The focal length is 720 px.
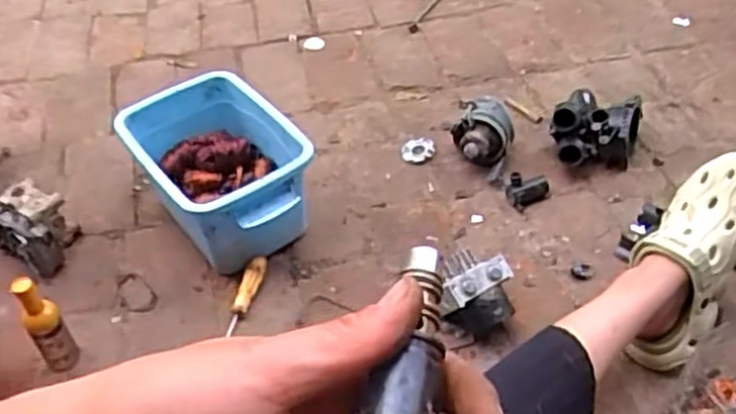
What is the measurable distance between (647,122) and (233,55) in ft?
2.61

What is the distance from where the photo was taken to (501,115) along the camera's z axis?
1094 millimetres

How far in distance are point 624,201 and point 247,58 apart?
0.77 metres

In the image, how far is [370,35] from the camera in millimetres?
1428

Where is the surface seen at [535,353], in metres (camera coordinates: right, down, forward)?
(0.167, 0.147, 0.720)

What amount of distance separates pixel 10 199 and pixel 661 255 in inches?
34.53

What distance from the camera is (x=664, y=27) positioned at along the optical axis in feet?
4.32

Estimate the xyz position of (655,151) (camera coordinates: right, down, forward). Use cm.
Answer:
(44.1, -8.4, 110.3)

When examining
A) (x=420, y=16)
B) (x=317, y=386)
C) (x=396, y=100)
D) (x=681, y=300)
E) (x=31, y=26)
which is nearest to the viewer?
(x=317, y=386)

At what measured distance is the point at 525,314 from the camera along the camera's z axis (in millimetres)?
937

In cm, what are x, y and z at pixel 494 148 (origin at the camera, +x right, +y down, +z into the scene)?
(19.6, -9.0, 111.2)

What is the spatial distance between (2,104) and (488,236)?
95.1 centimetres

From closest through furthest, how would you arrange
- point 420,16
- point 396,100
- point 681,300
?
point 681,300, point 396,100, point 420,16

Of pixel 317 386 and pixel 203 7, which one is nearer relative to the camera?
pixel 317 386

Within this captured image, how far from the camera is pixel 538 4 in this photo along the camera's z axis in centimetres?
142.6

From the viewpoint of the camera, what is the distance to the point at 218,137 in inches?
43.20

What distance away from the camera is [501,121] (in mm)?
1091

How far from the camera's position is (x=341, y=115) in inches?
49.92

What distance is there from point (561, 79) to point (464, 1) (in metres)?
0.30

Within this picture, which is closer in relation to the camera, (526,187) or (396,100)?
(526,187)

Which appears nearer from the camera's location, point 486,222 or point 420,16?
point 486,222

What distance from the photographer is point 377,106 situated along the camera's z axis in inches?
50.08

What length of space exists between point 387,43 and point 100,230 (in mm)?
646
